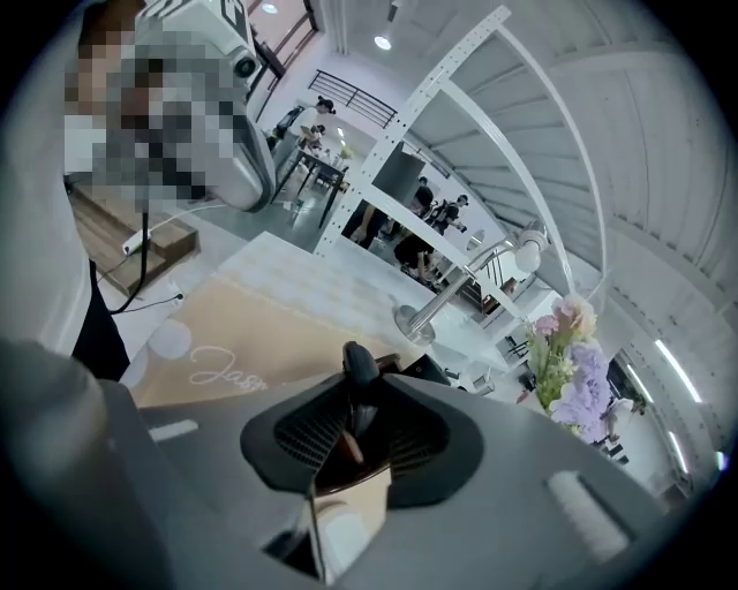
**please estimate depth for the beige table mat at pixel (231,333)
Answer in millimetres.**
Its depth is about 221 mm.

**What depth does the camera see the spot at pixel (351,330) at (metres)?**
0.387 m, roughly.

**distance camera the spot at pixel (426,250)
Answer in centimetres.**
Looks like 238.1 cm.

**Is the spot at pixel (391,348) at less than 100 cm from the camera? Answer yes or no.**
Yes.

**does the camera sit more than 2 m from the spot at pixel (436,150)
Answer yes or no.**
No.

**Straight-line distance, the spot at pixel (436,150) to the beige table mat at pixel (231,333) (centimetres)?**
About 122.3 cm apart.

